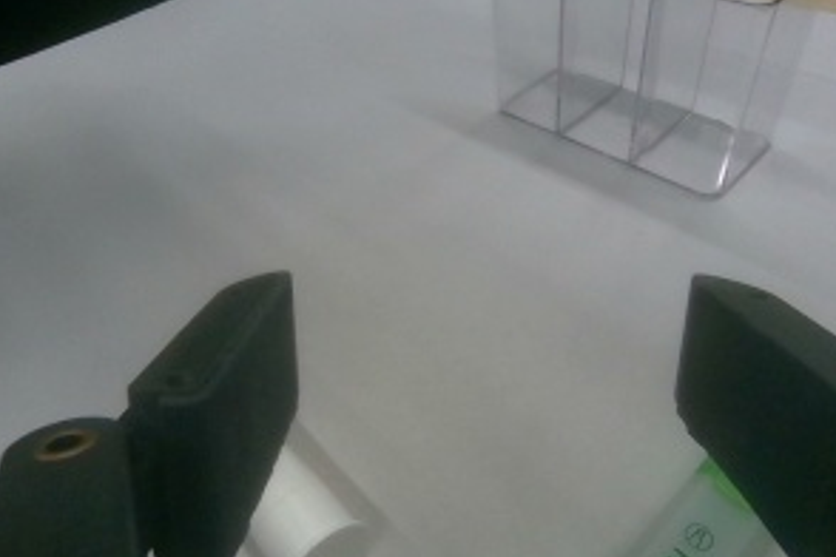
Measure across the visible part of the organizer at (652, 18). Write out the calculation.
Real span ≈ 13.0 cm
Opposite edges: (499, 62), (794, 62)
Apparent span = 794 - 499 = 295 px
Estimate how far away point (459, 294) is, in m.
0.246
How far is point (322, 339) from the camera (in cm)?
23.7
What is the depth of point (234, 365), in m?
0.074
